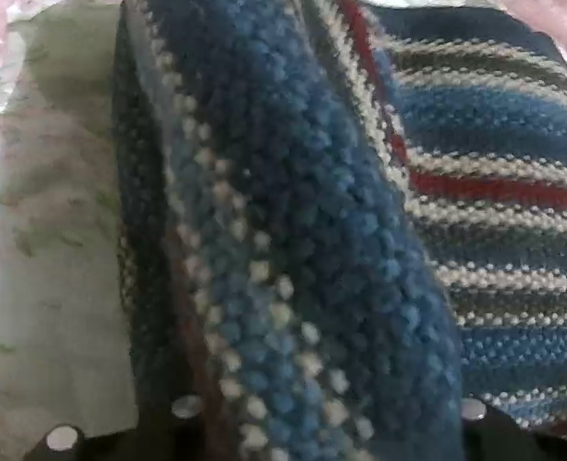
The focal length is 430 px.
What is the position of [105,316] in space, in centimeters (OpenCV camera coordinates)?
(-5.5, 2.6, 12.1)

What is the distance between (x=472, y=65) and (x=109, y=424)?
191 mm

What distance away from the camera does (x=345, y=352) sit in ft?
0.21

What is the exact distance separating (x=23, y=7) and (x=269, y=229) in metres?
0.15

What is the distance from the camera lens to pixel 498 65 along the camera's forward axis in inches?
6.21

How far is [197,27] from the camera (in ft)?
0.29

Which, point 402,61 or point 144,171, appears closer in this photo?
point 144,171

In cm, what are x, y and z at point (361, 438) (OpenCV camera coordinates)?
(1.1, 3.2, 5.9)

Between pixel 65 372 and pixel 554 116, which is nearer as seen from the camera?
pixel 65 372

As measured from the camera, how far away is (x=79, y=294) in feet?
0.39

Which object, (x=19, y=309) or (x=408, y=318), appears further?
(x=19, y=309)

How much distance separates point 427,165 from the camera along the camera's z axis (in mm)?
149

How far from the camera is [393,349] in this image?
6.4 cm

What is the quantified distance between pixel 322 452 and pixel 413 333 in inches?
0.95

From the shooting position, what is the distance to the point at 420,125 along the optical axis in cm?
15.4

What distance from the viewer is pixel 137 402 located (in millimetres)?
107

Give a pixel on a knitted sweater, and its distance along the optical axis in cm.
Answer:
[502,158], 14.6 cm
